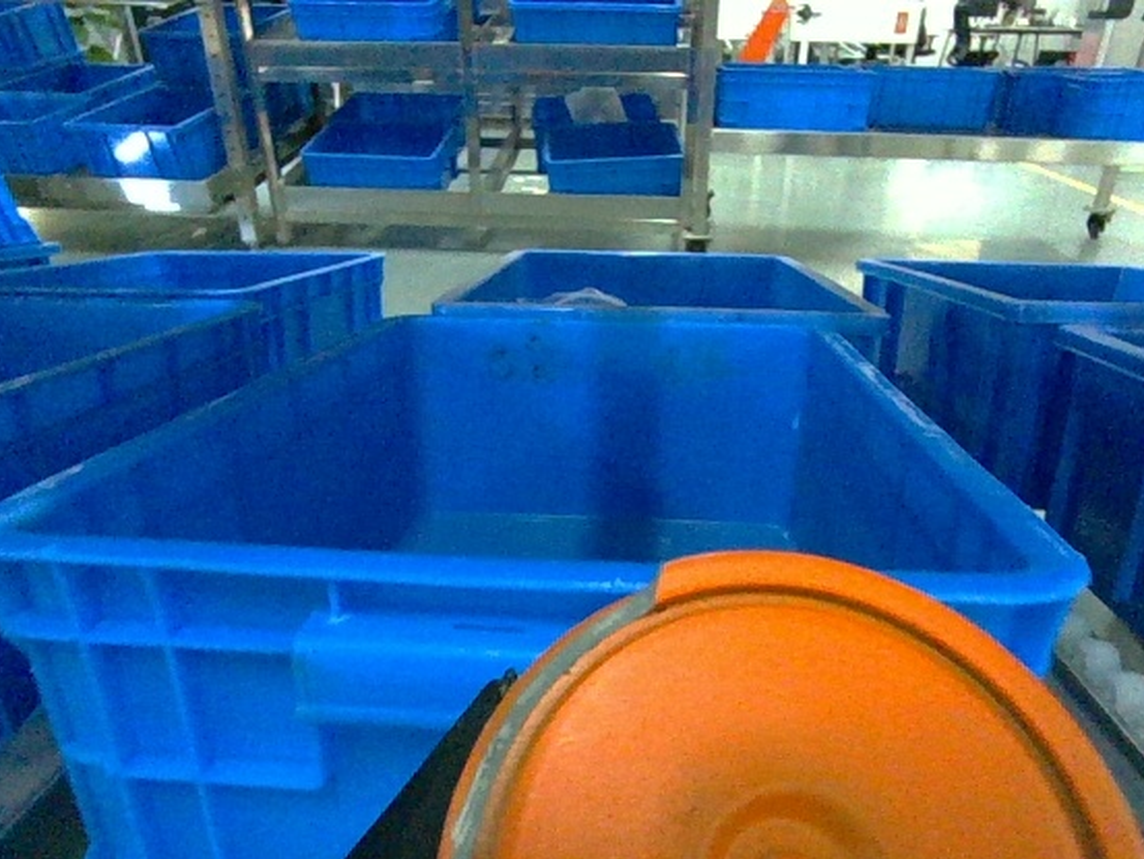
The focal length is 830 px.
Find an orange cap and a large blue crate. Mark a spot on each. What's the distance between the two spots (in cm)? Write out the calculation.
Orange cap: at (774, 777), depth ≈ 7.3 cm
Large blue crate: at (259, 601), depth ≈ 22.8 cm
Gap across the image ≈ 10.8 cm
Depth gap = 22.8 − 7.3 = 15.5 cm
Straight-line distance = √(gap across the image² + depth gap²) = √(10.8² + 15.5²) = 18.9 cm
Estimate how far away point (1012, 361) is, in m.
0.653
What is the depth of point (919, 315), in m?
0.843
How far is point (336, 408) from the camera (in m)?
0.486
